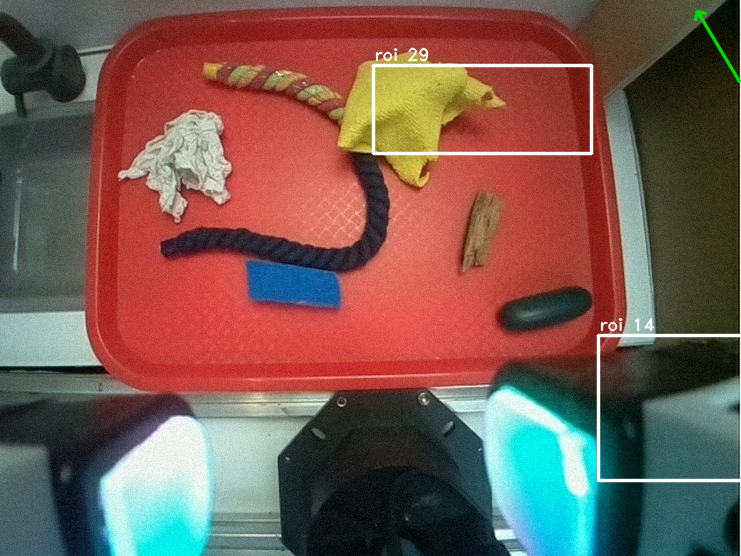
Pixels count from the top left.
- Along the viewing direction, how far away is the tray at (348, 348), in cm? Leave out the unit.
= 29.7
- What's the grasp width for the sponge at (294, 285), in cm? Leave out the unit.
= 2.9
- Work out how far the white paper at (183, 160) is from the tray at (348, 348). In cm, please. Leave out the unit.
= 18.9
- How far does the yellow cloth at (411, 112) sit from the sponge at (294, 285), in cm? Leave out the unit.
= 15.0
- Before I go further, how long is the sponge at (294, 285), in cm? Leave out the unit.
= 6.9
